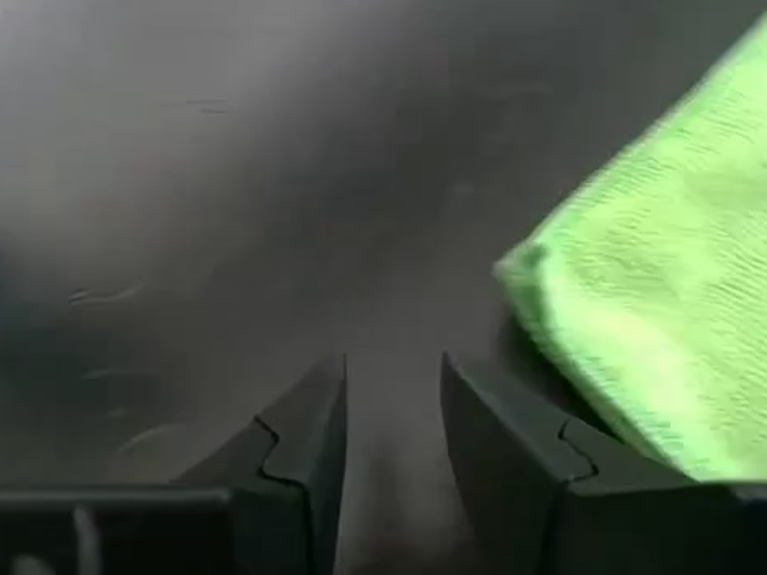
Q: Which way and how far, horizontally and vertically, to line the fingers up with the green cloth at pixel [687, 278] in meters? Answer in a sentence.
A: I'd say 0.074 m to the right and 0.012 m up.
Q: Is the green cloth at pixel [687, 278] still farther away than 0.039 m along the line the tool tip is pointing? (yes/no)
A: no
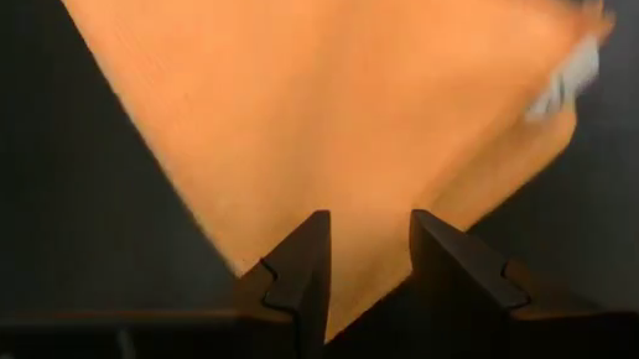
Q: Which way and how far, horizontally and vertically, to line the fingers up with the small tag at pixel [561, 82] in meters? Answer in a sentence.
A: I'd say 0.069 m to the right and 0.034 m up.
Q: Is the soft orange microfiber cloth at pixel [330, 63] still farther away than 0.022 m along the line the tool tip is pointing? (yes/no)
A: yes
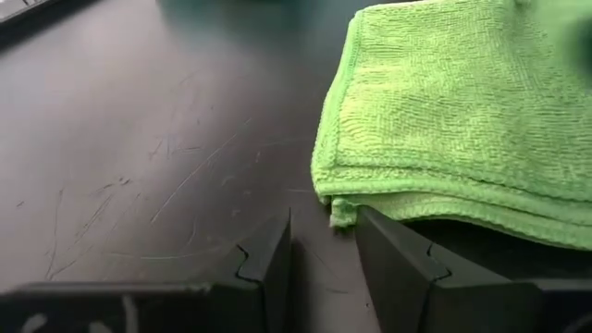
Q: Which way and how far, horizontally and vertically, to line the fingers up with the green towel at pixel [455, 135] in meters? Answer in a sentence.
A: I'd say 0.046 m to the right and 0.030 m up.
